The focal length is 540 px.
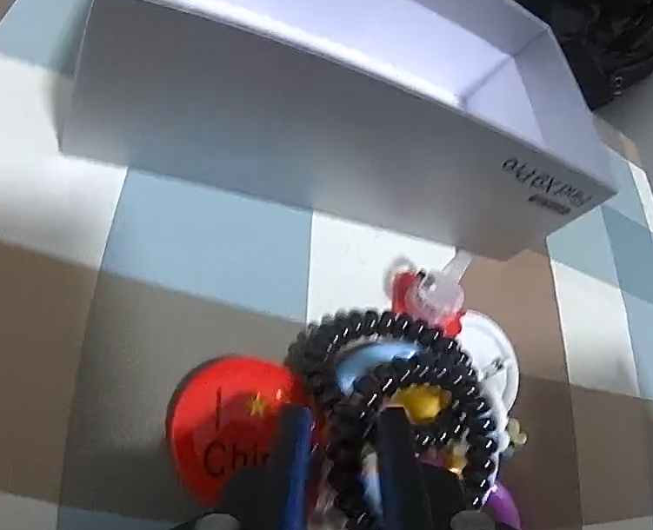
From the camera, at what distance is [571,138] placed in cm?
19.8

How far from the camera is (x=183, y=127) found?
0.453 ft

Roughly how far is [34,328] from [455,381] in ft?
0.376

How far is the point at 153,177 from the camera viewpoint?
15.5 centimetres

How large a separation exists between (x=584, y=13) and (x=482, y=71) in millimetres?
297

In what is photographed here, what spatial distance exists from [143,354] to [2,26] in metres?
0.124

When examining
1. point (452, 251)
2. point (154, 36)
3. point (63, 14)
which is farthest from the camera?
point (452, 251)

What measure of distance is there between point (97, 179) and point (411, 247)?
11.3cm

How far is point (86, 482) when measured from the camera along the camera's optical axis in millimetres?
110

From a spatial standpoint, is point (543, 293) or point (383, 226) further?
point (543, 293)

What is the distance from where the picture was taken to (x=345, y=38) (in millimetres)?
222

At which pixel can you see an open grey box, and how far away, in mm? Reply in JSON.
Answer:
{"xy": [333, 67], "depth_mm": 122}

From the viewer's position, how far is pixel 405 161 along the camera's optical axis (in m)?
0.157

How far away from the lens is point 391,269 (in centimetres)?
18.8

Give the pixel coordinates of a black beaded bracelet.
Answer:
(398, 379)

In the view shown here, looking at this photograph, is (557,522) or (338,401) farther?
(557,522)

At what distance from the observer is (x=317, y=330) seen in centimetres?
15.5

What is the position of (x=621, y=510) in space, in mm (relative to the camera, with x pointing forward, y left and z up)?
(196, -133, -109)

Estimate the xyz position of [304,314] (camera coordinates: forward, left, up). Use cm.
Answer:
(16.2, 0.7, -1.5)
